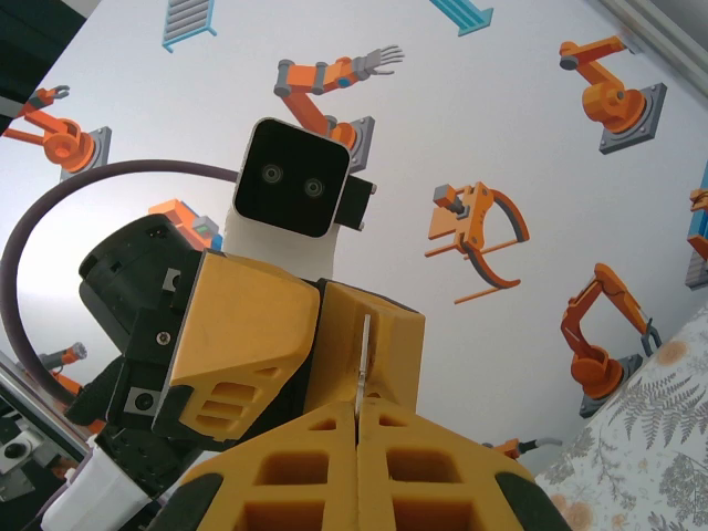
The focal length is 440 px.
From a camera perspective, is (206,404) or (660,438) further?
(660,438)

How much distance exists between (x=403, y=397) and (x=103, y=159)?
2.389ft

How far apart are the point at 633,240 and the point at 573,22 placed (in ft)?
1.078

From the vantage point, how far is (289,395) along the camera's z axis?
0.529ft

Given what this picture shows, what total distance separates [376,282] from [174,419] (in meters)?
0.559

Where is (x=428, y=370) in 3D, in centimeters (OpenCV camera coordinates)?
(11.3, 16.2, 67.1)

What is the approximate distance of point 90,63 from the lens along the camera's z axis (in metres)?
0.668

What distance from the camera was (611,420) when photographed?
55.0cm

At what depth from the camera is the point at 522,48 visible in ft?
2.067

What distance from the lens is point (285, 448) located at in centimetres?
7.2

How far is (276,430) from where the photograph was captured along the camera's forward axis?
0.254 ft

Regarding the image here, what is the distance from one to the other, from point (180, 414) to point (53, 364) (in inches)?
30.22

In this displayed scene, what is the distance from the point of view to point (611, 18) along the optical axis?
61.8 centimetres

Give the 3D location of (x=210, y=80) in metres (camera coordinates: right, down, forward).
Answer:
(-0.220, -0.280, 0.659)

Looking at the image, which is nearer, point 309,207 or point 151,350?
point 151,350

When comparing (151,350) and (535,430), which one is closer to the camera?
(151,350)

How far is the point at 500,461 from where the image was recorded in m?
0.067
